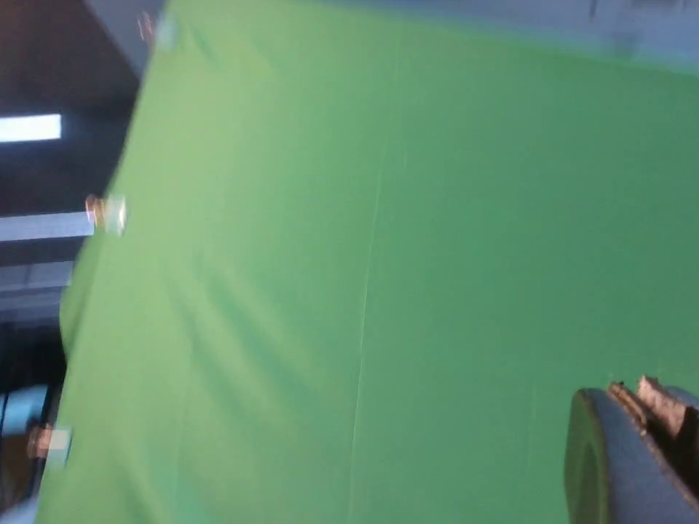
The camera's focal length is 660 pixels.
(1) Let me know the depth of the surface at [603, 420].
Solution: Roughly 99mm.
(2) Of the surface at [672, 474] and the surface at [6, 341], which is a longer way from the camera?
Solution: The surface at [6, 341] is farther.
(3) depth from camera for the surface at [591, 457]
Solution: Estimated at 102mm.
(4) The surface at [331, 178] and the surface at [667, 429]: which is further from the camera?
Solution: That would be the surface at [331, 178].
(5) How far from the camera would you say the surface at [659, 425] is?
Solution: 99mm or so.
